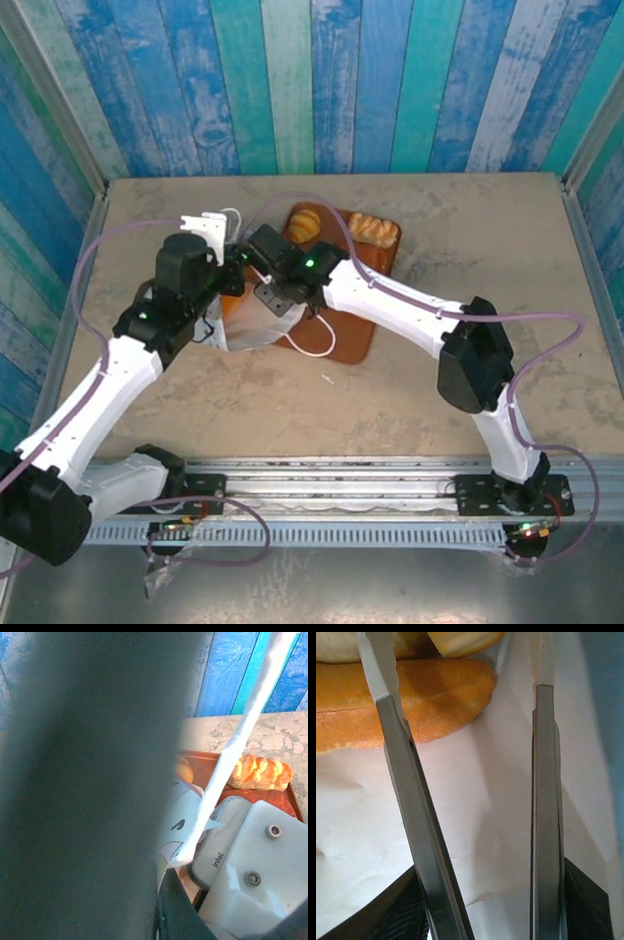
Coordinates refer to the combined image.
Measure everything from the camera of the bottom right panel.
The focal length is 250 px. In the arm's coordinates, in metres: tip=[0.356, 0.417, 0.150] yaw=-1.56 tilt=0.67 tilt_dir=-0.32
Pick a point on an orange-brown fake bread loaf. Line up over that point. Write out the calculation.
Orange-brown fake bread loaf: at (342, 703)
Where the gripper would land: (457, 842)
Gap right in the picture ~ -0.071 m
Gap up in the picture ~ 0.082 m
Picture right, in the arm's axes = (cos(yaw), sin(yaw)) = (cos(-1.56), sin(-1.56)) = (0.011, -1.000)
Picture up, in the arm's axes = (-sin(yaw), cos(yaw)) = (1.000, 0.011)
Move = gap right * picture right + gap up * picture up = -0.071 * (0.011, -1.000) + 0.082 * (1.000, 0.011) = (0.081, 0.072) m
Goal = tip + move = (0.356, 0.417) + (0.081, 0.072) = (0.437, 0.489) m
Distance to move = sqrt(0.081**2 + 0.072**2) = 0.108 m
Lined up before the move (within 0.02 m)? 0.108 >= 0.02, so no
